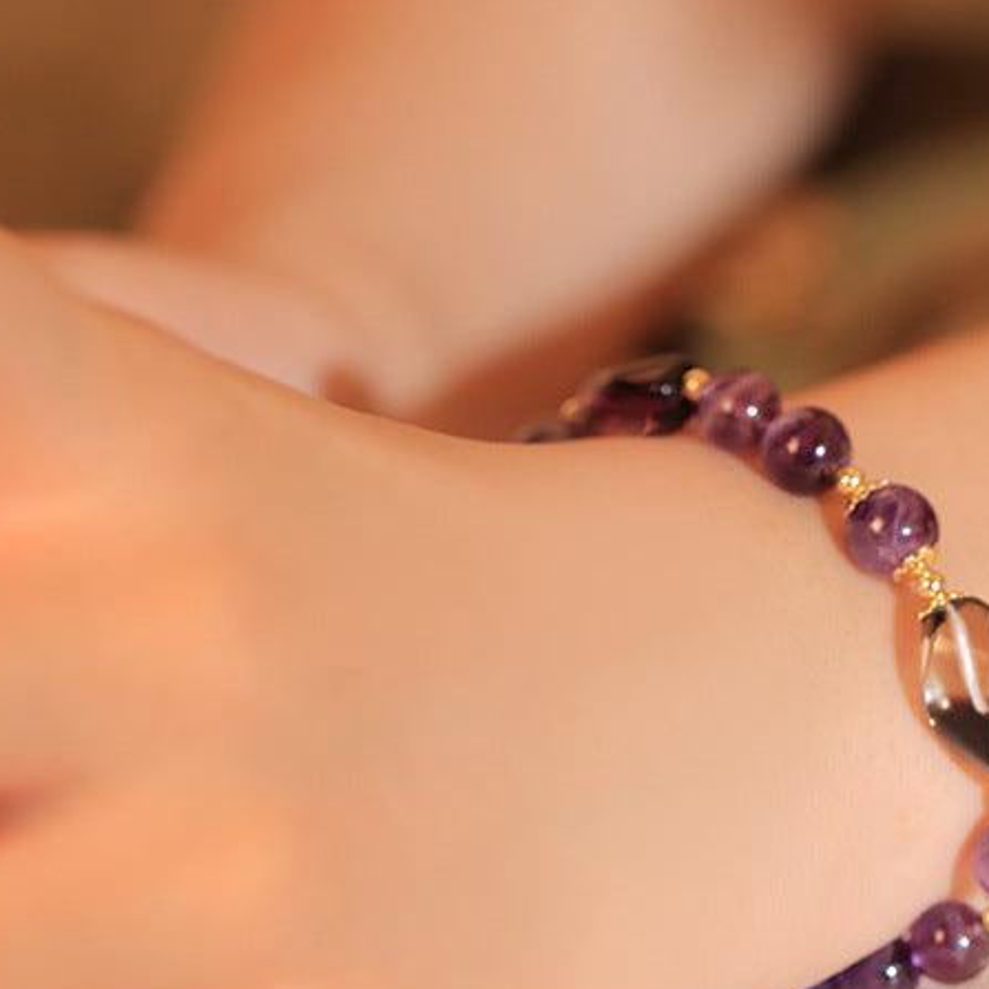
**So how far away from us is the bracelet at [956, 642] in this picture?
[A] 875mm
[B] 280mm
[C] 495mm**
B

**distance camera the dark purple bead at [636, 397]
[A] 544mm
[B] 298mm**
B

**how far between the dark purple bead at [636, 397] and the black oval bead at [987, 686]
[A] 45mm
[B] 32mm**
A

